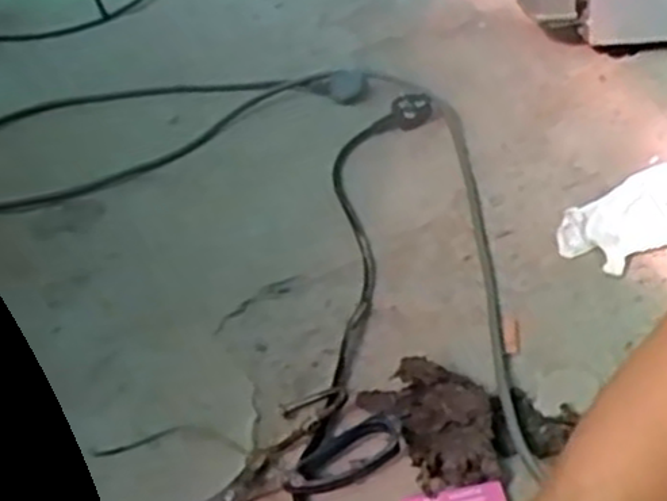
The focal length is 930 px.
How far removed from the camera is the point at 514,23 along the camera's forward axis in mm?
1027

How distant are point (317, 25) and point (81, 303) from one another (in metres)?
0.463

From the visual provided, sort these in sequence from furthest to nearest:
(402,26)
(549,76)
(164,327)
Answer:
(402,26) → (549,76) → (164,327)

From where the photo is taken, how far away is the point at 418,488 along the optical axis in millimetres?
569

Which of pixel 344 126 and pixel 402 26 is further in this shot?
pixel 402 26

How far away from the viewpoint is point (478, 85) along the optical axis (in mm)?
915

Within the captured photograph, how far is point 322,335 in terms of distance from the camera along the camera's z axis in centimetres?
68.1

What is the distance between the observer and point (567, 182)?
78.1cm

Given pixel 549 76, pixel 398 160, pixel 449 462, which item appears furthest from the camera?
pixel 549 76

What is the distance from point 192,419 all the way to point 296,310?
124 millimetres

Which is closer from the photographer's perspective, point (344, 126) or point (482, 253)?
point (482, 253)

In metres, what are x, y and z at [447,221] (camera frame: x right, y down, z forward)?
(0.094, -0.024, 0.762)

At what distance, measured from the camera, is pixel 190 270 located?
0.752 metres

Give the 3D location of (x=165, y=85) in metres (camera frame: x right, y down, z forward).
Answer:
(-0.176, -0.172, 0.975)

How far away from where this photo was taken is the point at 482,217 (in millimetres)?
762

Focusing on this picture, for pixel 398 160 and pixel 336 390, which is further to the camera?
pixel 398 160

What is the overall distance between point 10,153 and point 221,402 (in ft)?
1.372

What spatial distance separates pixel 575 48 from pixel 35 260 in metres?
0.567

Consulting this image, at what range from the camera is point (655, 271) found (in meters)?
0.688

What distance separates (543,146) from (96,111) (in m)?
0.458

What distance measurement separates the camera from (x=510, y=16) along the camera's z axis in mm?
1037

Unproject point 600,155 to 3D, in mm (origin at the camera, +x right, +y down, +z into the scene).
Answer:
(231, -83, 801)

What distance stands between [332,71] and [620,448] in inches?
26.91
